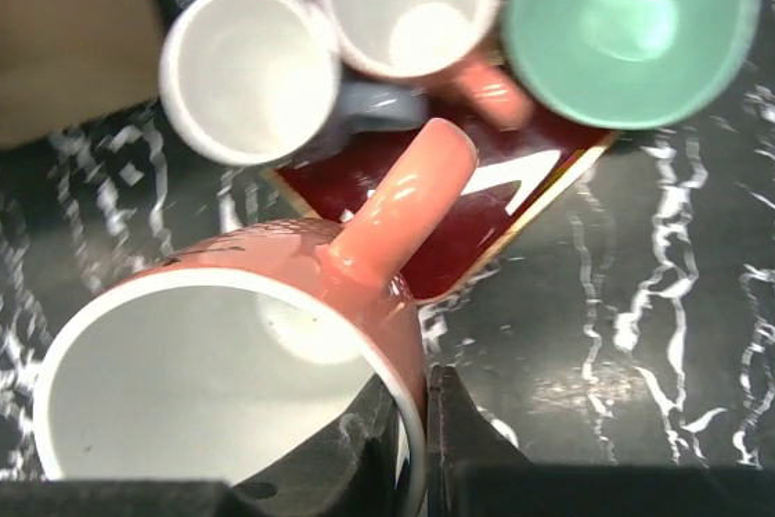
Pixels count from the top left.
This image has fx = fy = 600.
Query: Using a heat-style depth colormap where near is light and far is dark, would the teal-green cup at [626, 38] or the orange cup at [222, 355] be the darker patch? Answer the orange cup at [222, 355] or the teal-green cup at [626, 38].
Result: The teal-green cup
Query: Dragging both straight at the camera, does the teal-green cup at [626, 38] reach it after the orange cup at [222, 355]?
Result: Yes
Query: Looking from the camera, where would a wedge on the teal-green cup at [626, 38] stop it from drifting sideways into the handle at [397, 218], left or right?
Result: Left
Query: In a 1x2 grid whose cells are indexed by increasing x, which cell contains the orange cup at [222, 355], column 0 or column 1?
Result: Column 0
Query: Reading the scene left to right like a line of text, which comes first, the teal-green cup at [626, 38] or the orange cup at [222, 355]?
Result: The orange cup
